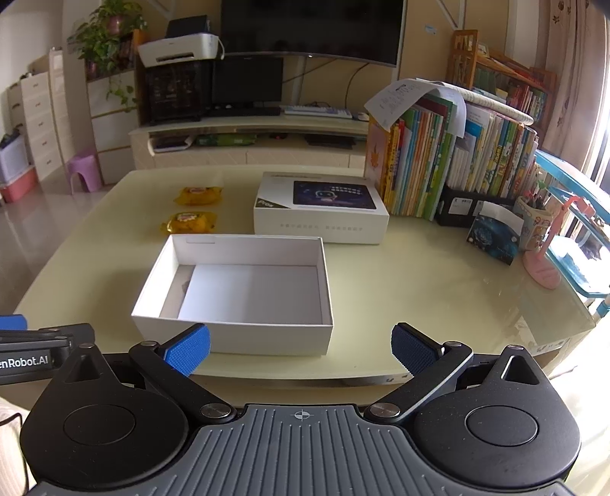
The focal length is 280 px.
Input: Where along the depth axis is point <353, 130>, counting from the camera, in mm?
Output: Roughly 1388 mm.
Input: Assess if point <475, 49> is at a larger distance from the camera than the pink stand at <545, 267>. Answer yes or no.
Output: Yes.
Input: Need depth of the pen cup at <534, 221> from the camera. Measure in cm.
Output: Roughly 49.7 cm.
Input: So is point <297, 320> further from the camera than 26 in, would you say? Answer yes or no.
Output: No.
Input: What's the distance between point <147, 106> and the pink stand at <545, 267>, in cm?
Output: Roughly 197.1 cm.
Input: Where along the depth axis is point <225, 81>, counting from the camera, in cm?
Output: Roughly 138.7 cm.
